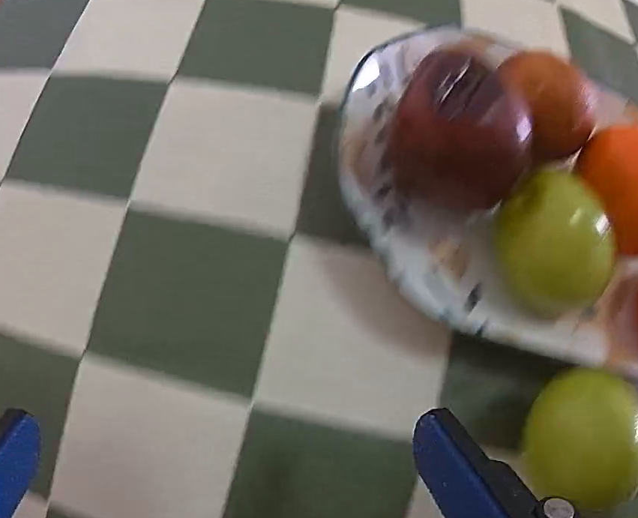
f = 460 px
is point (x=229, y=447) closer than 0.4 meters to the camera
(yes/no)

Yes

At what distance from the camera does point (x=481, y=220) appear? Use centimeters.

Around 20.0 centimeters

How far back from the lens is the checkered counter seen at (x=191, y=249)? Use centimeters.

Around 19.4 centimeters

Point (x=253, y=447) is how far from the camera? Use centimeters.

Around 17.5 centimeters

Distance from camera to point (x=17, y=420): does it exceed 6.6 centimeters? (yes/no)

Yes

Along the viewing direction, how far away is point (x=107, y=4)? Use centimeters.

Around 23.2 centimeters

